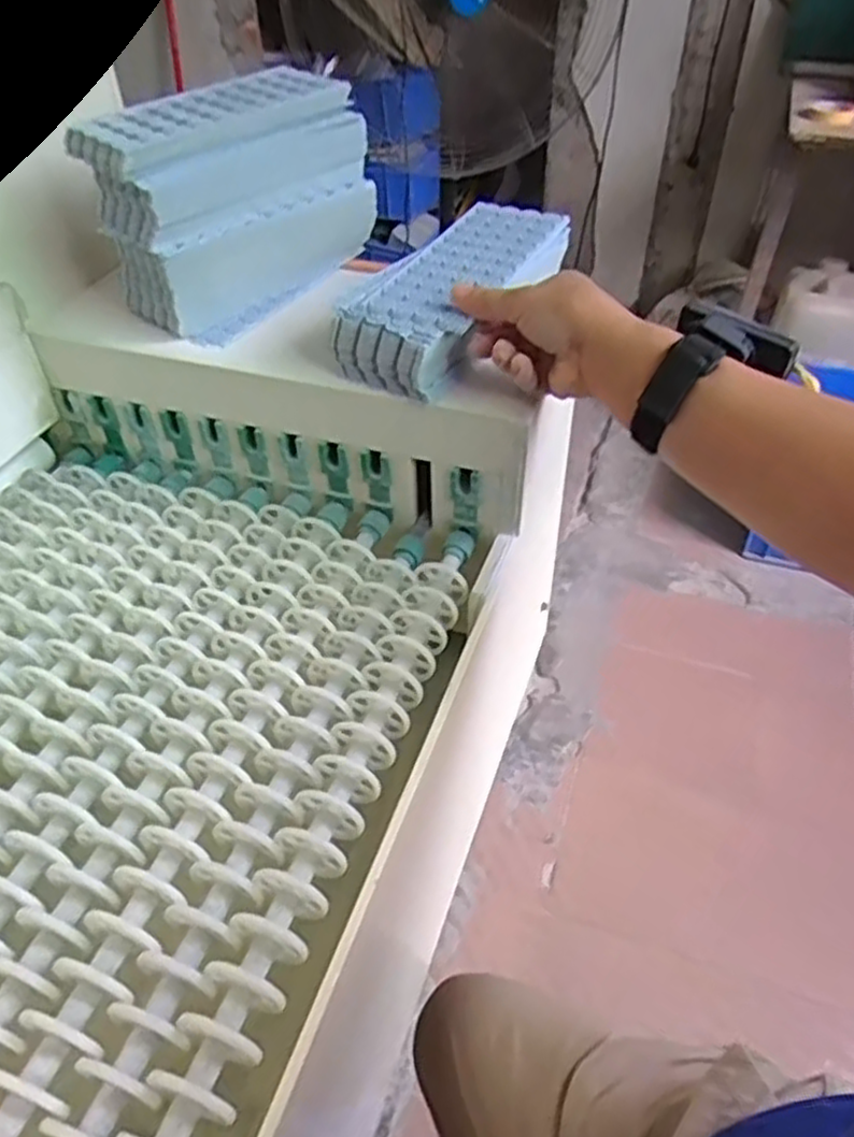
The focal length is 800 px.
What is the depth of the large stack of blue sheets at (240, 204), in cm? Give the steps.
Edge pixels: (102, 228), (366, 143)
Physical size: about 21.8 cm
Size in pixels = sqrt((366 - 102)^2 + (228 - 143)^2) = 277 px
Distance = focal length * physical size / size in pixels = 800 * 21.8 / 277 = 63.0 cm
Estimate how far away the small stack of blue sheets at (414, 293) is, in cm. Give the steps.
Edge pixels: (524, 210), (358, 383)
Physical size: about 18.0 cm
Size in pixels = sqrt((524 - 358)^2 + (383 - 210)^2) = 240 px
Distance = focal length * physical size / size in pixels = 800 * 18.0 / 240 = 60.0 cm
